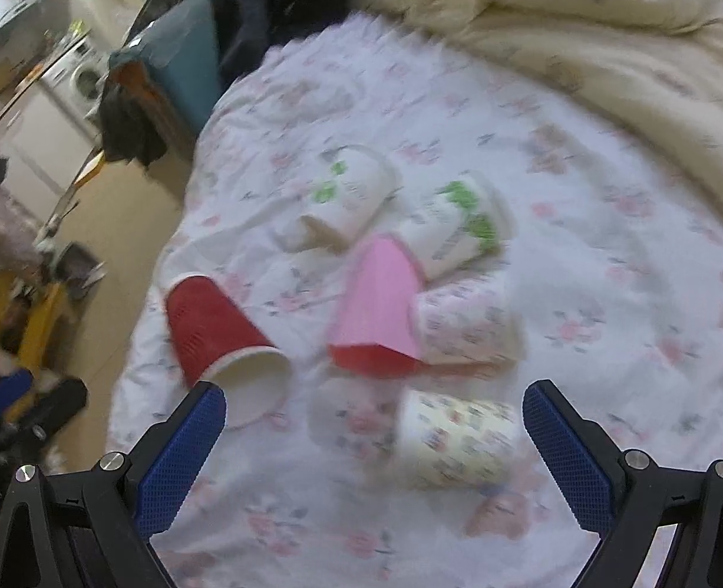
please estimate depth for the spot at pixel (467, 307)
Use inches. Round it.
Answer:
9 inches
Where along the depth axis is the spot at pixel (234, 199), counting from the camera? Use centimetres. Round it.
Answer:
41 centimetres
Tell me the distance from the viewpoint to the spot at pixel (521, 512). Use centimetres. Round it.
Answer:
20 centimetres
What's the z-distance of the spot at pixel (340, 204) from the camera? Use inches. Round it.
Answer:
12 inches
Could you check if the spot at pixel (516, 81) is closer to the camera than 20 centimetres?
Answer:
no
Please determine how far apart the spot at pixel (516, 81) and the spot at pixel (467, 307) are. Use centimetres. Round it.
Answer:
37 centimetres
